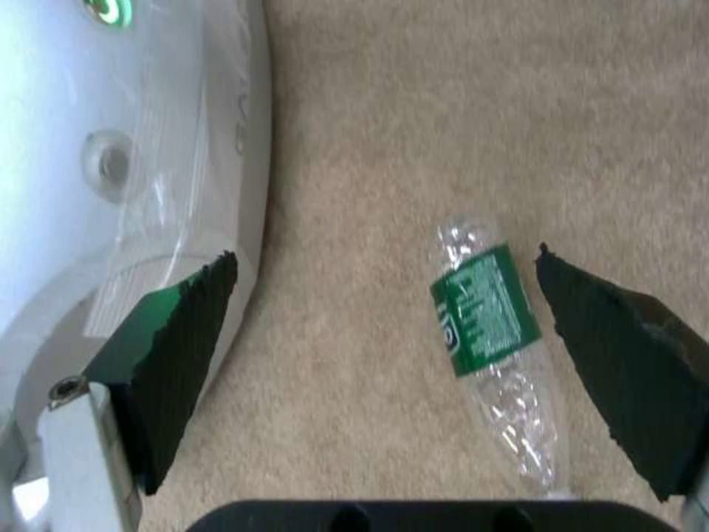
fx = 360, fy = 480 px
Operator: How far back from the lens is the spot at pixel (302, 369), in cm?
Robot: approx. 36.4 cm
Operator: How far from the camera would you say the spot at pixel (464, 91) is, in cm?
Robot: approx. 31.8 cm
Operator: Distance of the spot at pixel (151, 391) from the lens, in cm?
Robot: approx. 7.6 cm
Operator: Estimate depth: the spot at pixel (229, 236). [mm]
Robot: approx. 316 mm
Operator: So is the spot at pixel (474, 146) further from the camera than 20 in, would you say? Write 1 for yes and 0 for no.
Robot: 0
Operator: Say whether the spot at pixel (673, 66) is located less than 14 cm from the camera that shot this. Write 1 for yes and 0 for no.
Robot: 0
